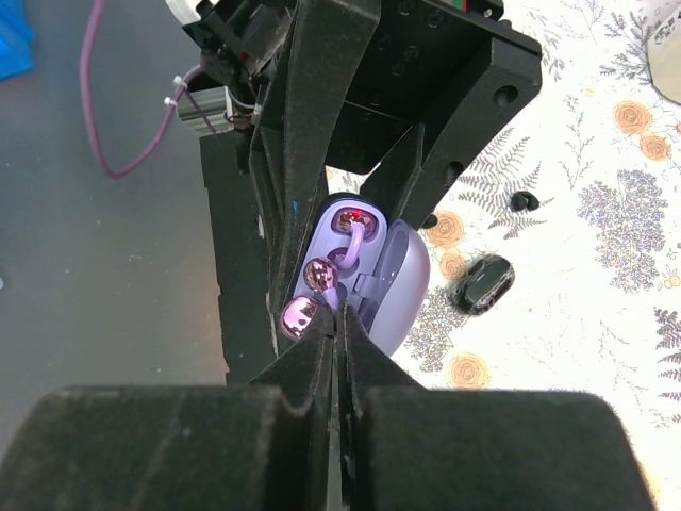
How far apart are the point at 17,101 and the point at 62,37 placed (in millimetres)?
101

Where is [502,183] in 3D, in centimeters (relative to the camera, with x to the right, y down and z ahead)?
(17.2, -8.1, 44.3)

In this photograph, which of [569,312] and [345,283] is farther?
[569,312]

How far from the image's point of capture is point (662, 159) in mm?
433

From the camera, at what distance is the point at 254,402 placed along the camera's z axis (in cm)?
3.3

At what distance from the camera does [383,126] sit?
17.7 centimetres

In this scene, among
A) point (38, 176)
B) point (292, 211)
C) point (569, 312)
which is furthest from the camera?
point (38, 176)

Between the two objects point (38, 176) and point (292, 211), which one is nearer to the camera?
point (292, 211)

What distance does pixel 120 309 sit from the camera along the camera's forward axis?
45.2 cm

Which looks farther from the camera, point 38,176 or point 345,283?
point 38,176

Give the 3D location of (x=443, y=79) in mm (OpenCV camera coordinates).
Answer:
(37, -65, 150)

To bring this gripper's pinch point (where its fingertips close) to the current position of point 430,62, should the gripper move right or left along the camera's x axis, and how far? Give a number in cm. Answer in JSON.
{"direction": "right", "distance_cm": 3.2}

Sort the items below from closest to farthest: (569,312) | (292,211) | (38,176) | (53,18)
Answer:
1. (292,211)
2. (569,312)
3. (38,176)
4. (53,18)

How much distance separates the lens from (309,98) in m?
0.134

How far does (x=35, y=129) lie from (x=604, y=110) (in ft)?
2.191

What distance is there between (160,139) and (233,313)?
0.228 metres

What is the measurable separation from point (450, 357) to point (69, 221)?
450 millimetres

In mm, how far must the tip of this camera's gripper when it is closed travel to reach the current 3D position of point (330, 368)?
59

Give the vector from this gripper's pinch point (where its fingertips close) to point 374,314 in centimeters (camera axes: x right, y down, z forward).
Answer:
(1.3, 0.1, 0.3)

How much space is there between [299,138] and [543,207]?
1.208ft

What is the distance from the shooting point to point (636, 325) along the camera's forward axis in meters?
0.401

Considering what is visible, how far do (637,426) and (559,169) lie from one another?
0.853ft

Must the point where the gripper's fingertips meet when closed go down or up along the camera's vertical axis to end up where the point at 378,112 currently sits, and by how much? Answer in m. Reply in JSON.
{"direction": "up", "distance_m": 0.079}

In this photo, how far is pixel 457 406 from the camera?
33 millimetres

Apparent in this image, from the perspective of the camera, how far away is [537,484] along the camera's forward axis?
0.029 m

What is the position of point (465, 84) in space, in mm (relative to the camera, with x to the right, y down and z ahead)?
(42, -59, 139)

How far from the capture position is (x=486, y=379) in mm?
403
